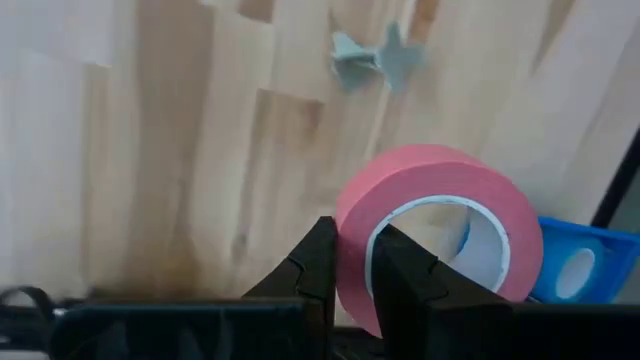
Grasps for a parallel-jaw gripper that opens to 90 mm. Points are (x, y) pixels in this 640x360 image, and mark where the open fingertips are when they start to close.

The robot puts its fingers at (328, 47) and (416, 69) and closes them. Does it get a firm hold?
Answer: Yes

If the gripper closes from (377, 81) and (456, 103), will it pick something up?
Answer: No

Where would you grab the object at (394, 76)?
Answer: [[361, 100], [395, 16]]

